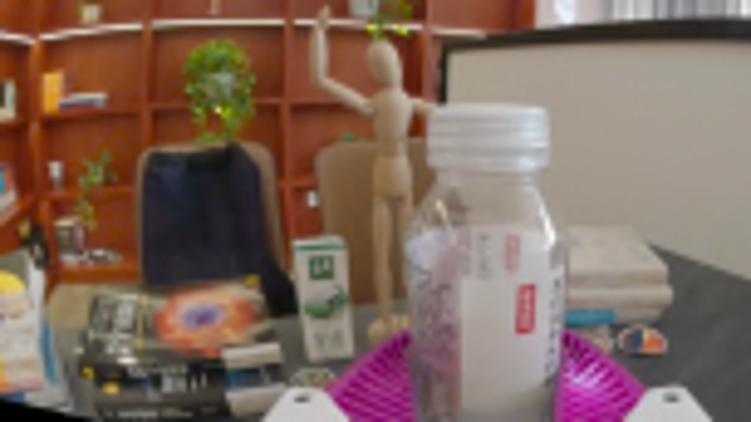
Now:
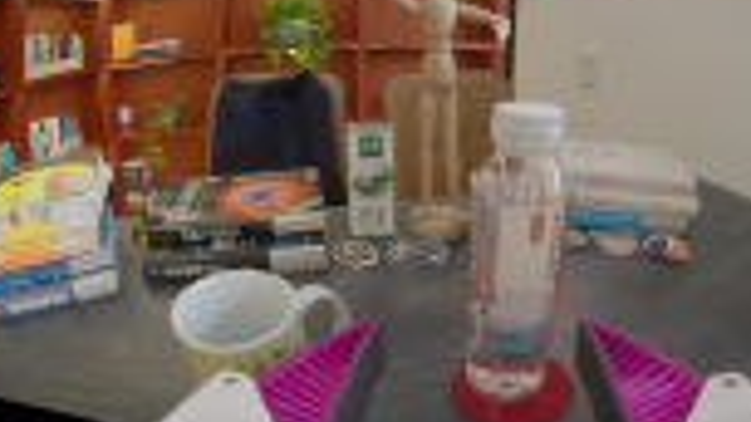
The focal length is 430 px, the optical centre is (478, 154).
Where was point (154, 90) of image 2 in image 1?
[83, 146]
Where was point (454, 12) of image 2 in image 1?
[408, 110]
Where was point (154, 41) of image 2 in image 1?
[82, 93]
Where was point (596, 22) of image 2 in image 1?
[537, 84]
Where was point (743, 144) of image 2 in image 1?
[703, 212]
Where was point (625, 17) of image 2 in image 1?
[570, 80]
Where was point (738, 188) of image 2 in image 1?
[699, 256]
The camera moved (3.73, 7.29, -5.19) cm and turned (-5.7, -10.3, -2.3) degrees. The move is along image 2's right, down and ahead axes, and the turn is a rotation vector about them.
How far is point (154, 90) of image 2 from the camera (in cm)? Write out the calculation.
Same point in image 1: (83, 146)
Lens distortion: too large to triangulate
Depth ≈ 206.5 cm
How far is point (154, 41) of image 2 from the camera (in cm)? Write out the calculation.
Same point in image 1: (82, 93)
Lens distortion: too large to triangulate
Depth ≈ 195.2 cm
